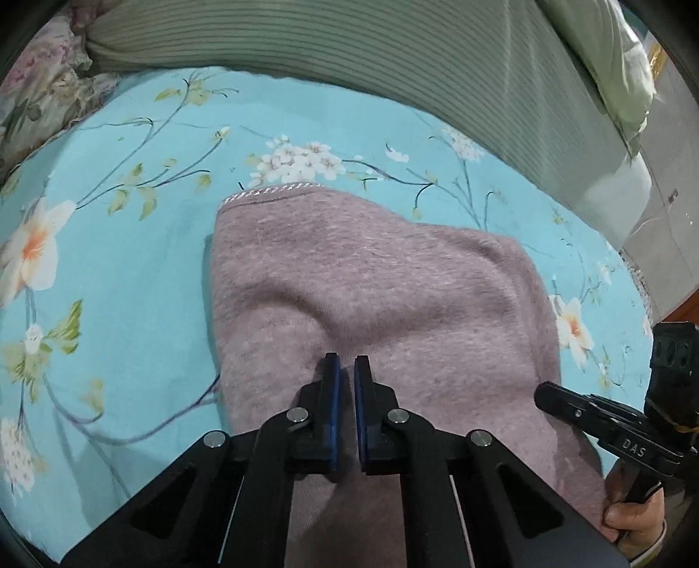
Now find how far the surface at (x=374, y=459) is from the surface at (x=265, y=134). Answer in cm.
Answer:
23.5
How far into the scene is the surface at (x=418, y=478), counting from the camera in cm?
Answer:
5.0
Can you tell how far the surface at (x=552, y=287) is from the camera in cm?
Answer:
26.3
